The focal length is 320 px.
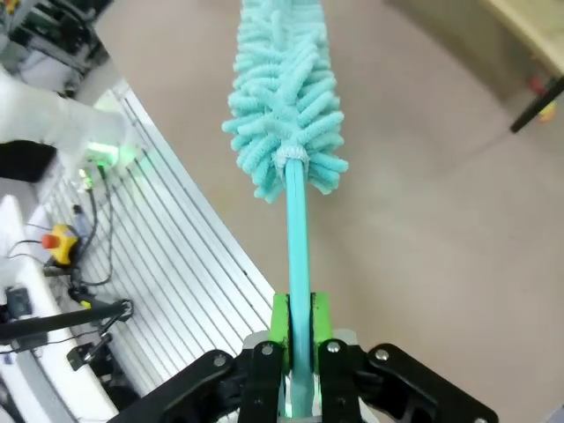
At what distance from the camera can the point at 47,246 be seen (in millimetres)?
716

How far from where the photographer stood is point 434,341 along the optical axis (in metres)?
0.338

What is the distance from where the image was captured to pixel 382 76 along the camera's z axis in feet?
1.243

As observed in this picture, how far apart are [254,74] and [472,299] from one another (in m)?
0.339

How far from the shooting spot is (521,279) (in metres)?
0.297

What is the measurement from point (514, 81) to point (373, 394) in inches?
16.66

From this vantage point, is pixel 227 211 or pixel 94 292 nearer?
pixel 227 211

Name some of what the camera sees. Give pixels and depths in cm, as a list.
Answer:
- duster (287, 115): 16.3 cm

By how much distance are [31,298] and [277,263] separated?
0.739m

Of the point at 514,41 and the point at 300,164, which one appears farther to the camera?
the point at 514,41

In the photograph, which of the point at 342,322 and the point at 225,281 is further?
the point at 225,281

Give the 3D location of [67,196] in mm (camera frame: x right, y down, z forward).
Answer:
(-602, -68, 809)

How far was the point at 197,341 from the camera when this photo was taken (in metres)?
0.606

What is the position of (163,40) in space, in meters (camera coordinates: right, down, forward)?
(-0.216, -0.355, 0.540)

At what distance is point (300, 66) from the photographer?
0.166 meters

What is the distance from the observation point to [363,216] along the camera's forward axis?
15.13 inches

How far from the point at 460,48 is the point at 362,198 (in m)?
0.251

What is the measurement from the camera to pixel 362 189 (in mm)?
386
